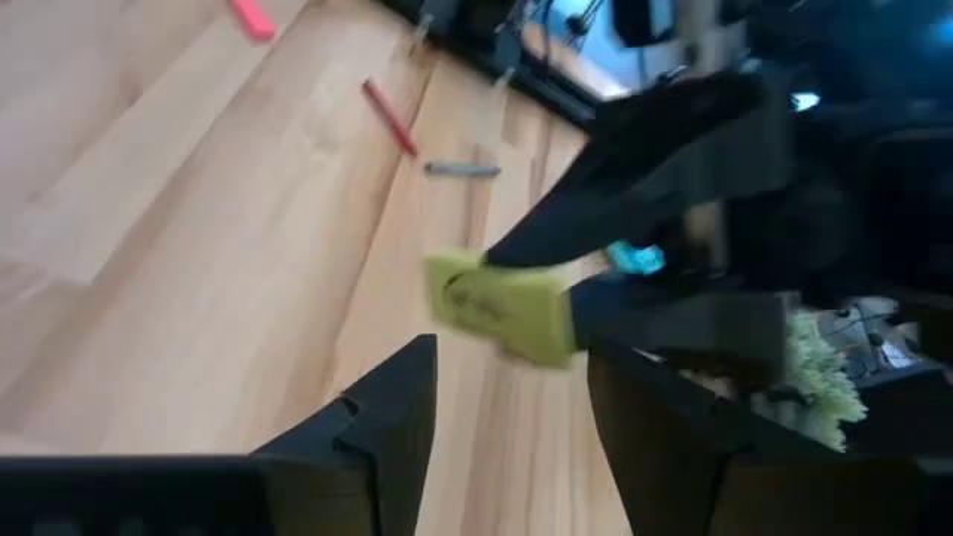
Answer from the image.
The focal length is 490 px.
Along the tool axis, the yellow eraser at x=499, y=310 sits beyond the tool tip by 7 mm.
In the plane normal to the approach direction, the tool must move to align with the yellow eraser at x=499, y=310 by 5 mm left and 7 mm up.
